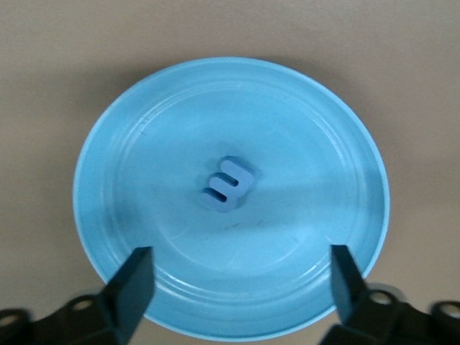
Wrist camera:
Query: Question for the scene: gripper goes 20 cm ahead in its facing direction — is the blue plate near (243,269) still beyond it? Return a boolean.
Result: false
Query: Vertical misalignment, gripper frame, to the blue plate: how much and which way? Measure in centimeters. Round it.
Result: down: 5 cm
